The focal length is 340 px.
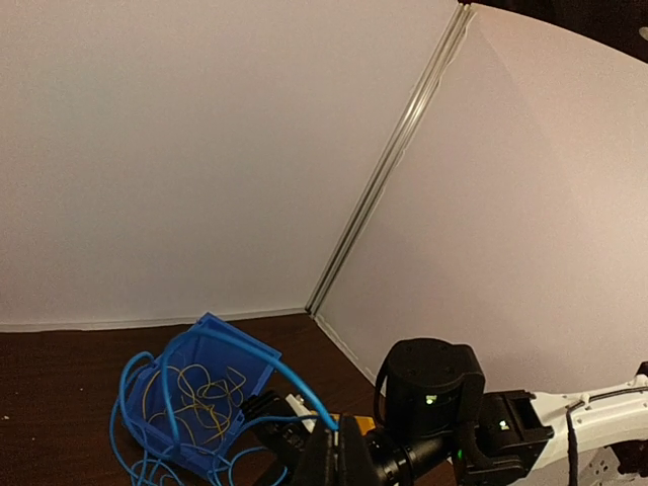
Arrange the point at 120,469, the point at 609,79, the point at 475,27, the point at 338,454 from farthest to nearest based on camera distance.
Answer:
the point at 475,27 → the point at 609,79 → the point at 120,469 → the point at 338,454

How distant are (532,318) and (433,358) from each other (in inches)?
19.65

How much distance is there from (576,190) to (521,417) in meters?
0.509

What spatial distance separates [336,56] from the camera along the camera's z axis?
0.593m

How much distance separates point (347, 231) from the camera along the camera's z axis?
2.967ft

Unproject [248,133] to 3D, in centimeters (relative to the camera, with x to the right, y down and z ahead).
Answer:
(-15.2, -21.6, 57.7)

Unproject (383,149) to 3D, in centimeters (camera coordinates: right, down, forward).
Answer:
(12.8, -26.2, 82.9)

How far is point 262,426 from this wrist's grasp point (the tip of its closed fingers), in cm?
9.5

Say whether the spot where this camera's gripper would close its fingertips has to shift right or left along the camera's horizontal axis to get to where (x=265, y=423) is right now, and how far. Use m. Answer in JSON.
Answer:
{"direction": "left", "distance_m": 0.038}

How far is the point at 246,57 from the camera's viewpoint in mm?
489

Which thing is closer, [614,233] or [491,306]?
[614,233]

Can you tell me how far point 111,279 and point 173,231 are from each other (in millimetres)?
152

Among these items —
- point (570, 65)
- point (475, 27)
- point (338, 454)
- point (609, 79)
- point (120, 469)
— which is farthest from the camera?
point (475, 27)

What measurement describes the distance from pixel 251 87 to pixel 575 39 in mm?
697

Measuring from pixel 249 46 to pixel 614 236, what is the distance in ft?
2.415

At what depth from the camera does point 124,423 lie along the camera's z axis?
40.4 cm

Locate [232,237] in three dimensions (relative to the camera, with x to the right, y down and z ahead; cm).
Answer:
(-20.6, -3.2, 68.0)

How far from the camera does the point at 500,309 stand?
647mm

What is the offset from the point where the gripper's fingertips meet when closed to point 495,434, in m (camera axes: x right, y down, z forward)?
(0.131, 0.094, 0.135)

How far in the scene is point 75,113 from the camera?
1.191 feet

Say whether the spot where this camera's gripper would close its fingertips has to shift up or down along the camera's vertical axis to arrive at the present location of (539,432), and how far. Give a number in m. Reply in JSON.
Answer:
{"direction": "down", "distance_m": 0.098}

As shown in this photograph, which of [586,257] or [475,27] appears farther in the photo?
[475,27]

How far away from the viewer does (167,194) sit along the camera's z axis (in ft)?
1.766

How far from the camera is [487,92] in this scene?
0.671 metres

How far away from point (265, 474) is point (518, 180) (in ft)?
2.237

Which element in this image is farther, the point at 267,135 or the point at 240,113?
the point at 267,135

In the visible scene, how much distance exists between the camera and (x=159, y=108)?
1.469 feet
